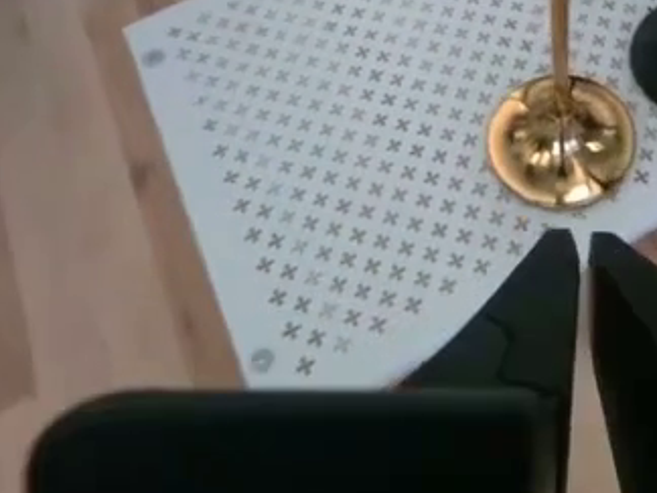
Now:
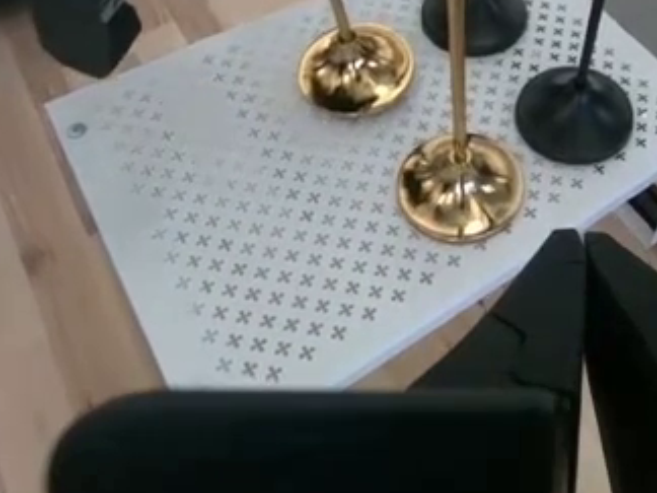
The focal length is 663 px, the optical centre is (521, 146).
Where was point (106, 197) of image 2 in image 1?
[180, 134]
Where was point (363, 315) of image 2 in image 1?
[441, 287]
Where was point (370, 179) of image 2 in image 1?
[457, 126]
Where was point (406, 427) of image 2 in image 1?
on the gripper
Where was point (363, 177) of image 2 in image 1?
[450, 124]
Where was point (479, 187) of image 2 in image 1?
[583, 145]
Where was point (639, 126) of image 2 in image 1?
out of view
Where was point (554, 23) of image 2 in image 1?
out of view
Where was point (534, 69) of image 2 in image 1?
out of view
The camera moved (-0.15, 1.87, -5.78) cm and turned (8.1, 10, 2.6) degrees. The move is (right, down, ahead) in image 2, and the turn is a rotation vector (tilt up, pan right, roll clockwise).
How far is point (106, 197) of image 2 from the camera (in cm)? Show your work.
In image 1: (180, 134)
Lens distortion: small
With the camera's turn undone = (180, 134) rotated by (-8.1, -10, -2.6) degrees = (15, 253)
Disparity in x = 15 - 106 = -91 px
Pixels from centre = 15 - 521 = -506 px
Depth = (focal length · move right - pixels from centre · move ahead) / disparity = (663 · (-0.15) - (-506) · (-5.78)) / (-91) = (-99.45 - 2924.68) / (-91) = -3024.13 / (-91) = 33.2 cm
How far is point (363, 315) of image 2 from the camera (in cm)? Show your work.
In image 1: (441, 287)
Lens distortion: small
With the camera's turn undone = (441, 287) rotated by (-8.1, -10, -2.6) degrees = (323, 403)
Disparity in y = 403 - 315 = 88 px
Pixels from centre = 403 - 146 = 257 px
Depth = (focal length · move down - pixels from centre · move ahead) / disparity = (663 · 1.87 - 257 · (-5.78)) / 88 = (1239.81 - (-1485.46)) / 88 = 2725.27 / 88 = 31.0 cm
